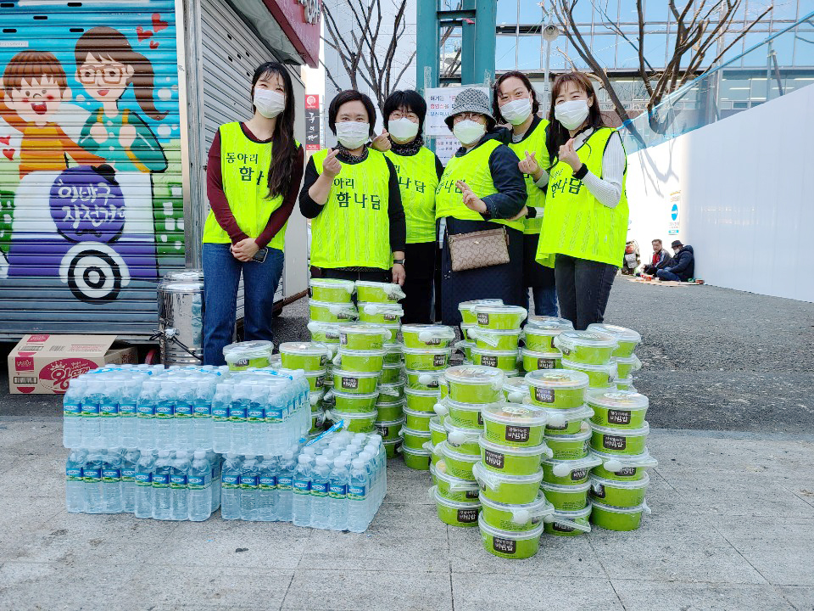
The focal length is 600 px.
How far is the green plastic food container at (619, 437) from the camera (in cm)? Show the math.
Edge pixels: (590, 440), (646, 438)
Real size ≈ 26.1 cm
Apparent size = sqrt((646 - 590)^2 + (440 - 438)^2) = 56 px
Depth = focal length * real size / apparent size = 600 * 26.1 / 56 = 279.6 cm
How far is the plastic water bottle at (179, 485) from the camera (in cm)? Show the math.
Edge pixels: (180, 451), (178, 520)
Real size ≈ 31.2 cm
Apparent size = sqrt((180 - 178)^2 + (520 - 451)^2) = 69 px
Depth = focal length * real size / apparent size = 600 * 31.2 / 69 = 271.3 cm
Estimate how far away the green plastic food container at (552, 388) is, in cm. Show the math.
Edge pixels: (525, 380), (588, 380)
Real size ≈ 28.8 cm
Apparent size = 588 - 525 = 63 px
Depth = focal length * real size / apparent size = 600 * 28.8 / 63 = 274.3 cm
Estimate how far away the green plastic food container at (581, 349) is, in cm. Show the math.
Edge pixels: (554, 338), (615, 347)
Real size ≈ 31.1 cm
Apparent size = sqrt((615 - 554)^2 + (347 - 338)^2) = 62 px
Depth = focal length * real size / apparent size = 600 * 31.1 / 62 = 301.0 cm
